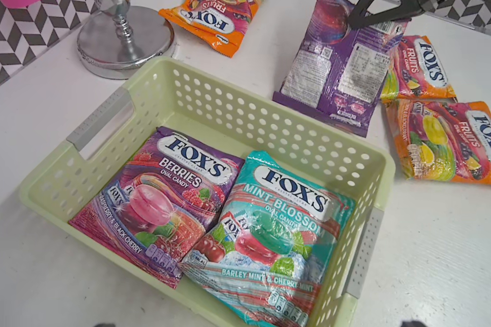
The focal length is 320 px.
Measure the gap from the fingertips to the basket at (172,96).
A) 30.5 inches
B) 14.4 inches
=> B
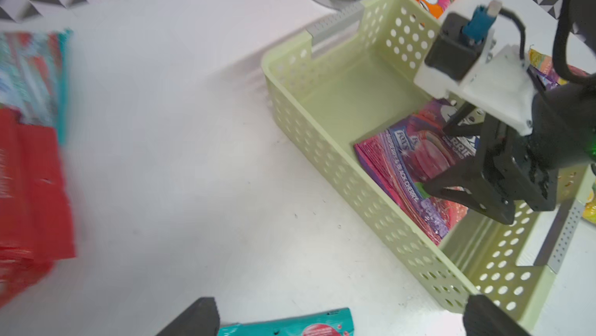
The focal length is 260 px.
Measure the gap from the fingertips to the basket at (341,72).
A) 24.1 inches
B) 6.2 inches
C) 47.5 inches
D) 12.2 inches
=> D
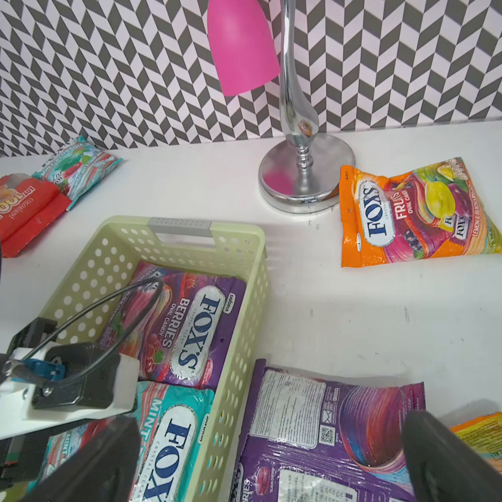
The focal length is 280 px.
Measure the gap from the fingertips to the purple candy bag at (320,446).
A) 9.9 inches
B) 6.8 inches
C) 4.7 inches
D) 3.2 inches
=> B
